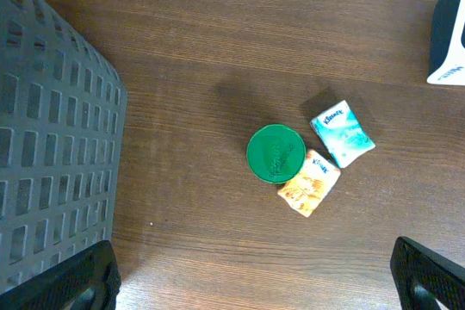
If this photo were mirrored side-to-side, on which side of centre would the grey basket near [52, 93] be: right or left?
Answer:
right
For a narrow frame that holds only half the photo, left or right, which half should go in so the teal packet near [336, 126] is included?
Answer:
right
If the grey basket near [52, 93] gets towed away from the middle of the image, which side goes first, right or left?
Answer:
left
